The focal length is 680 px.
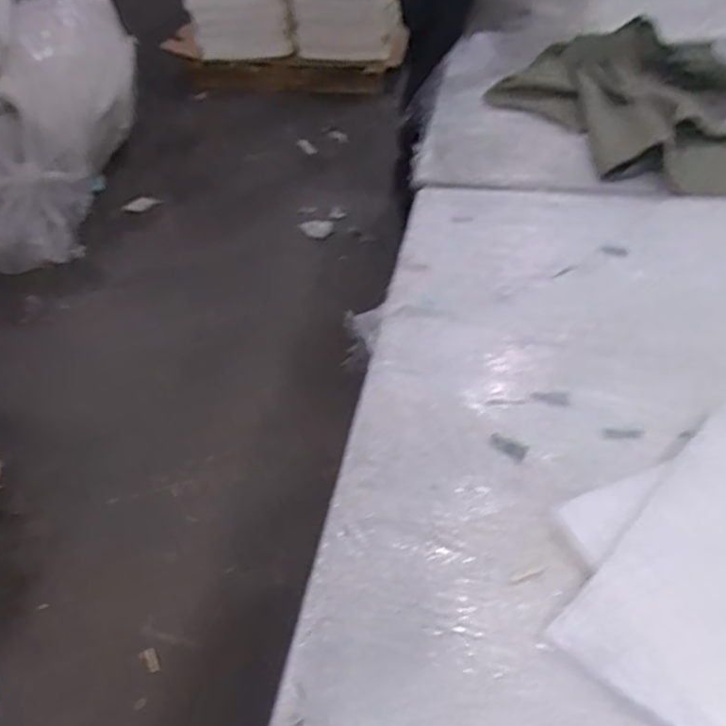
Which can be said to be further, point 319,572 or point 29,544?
point 29,544

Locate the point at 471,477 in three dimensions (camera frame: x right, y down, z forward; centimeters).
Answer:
(13.9, 14.7, 87.5)

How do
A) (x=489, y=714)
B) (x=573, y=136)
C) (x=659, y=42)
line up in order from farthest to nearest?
1. (x=659, y=42)
2. (x=573, y=136)
3. (x=489, y=714)

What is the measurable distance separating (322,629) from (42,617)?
0.95 m

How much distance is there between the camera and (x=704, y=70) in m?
1.43

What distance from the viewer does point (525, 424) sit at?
924mm

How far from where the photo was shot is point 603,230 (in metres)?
1.21

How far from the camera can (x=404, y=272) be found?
1163 mm

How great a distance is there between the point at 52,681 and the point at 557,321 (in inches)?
46.80

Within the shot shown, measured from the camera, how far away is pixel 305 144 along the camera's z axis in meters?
2.56

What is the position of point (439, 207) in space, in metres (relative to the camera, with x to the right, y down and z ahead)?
(0.145, -0.294, 1.297)

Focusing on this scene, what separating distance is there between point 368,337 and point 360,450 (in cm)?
22.9

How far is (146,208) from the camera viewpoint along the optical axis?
8.321ft

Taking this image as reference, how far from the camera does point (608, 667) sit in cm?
69.2

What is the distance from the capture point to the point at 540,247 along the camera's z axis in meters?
1.19

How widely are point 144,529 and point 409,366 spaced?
89.1cm

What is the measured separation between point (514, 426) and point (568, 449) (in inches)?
3.04

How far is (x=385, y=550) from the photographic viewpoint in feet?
2.67

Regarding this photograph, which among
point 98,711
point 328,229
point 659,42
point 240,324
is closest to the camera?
point 98,711

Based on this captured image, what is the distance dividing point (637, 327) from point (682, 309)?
0.08 metres

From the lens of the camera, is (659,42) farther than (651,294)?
Yes

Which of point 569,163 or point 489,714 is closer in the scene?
point 489,714

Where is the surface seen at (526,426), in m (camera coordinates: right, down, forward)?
(0.218, 0.085, 0.920)
